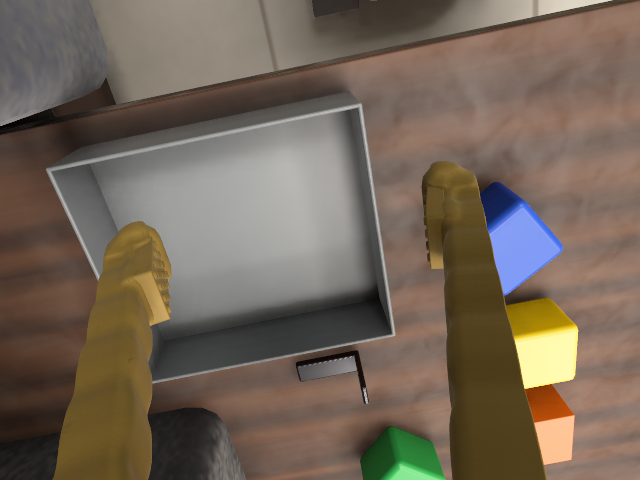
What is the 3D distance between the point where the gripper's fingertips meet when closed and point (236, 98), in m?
0.185

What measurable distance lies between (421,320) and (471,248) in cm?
31.7

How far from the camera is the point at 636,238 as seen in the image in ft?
1.298

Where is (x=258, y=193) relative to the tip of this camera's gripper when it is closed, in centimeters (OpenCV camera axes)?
(-3.7, -2.9, 18.0)

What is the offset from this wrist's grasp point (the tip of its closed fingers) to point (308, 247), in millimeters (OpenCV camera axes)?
(1, 13, 202)

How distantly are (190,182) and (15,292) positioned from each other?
0.180m

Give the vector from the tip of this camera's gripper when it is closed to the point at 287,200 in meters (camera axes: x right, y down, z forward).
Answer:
(-0.015, -0.024, 0.184)

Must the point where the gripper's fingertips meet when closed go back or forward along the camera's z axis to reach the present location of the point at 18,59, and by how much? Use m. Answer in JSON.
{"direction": "forward", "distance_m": 0.063}

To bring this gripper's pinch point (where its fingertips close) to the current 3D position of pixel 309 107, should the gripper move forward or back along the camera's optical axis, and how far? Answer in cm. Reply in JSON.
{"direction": "forward", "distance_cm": 12.3}

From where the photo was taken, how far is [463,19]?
103.0 centimetres

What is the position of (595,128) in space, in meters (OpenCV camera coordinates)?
(0.212, -0.086, 0.351)

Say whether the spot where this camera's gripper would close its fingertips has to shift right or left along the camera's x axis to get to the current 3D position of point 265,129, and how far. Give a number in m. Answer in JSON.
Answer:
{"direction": "left", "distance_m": 0.029}

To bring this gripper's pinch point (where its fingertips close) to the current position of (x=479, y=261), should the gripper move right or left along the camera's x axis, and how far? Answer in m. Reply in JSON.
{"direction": "right", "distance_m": 0.049}

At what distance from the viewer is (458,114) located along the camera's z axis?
34.0 cm

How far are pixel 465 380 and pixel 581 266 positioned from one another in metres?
0.387

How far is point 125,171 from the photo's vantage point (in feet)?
1.111

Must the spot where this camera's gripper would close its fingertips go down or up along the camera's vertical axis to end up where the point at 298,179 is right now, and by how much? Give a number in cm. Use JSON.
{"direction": "up", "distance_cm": 3.9}

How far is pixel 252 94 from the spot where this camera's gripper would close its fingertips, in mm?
183

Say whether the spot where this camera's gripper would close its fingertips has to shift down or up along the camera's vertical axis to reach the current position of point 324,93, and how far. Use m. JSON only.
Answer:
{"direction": "up", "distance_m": 0.098}

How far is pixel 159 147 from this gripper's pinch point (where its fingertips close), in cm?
14.9
